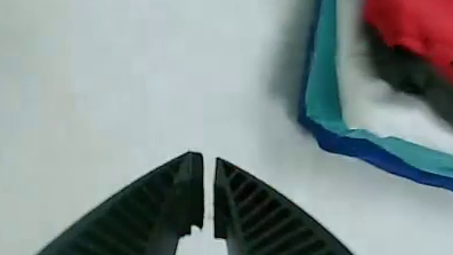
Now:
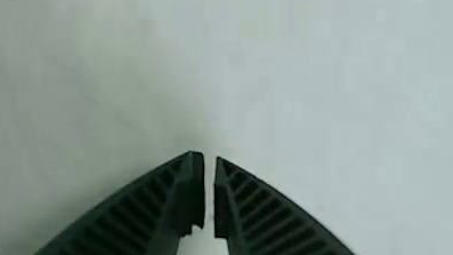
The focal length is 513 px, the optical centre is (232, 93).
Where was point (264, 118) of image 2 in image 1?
out of view
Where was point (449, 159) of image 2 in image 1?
out of view
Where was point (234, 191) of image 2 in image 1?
on the gripper
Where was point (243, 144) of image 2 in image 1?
out of view
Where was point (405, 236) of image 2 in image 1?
out of view
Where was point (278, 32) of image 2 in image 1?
hidden
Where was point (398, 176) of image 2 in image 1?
out of view
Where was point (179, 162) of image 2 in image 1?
on the gripper
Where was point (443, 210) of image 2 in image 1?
out of view
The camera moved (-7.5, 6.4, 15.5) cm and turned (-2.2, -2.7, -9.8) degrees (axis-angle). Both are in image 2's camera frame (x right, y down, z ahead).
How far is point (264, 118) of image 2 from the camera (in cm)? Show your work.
Same point in image 1: out of view, so can't triangulate
Depth by eye ≈ 13.6 cm
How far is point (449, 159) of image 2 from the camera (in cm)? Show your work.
Same point in image 1: out of view, so can't triangulate
Depth by eye ≈ 14.0 cm
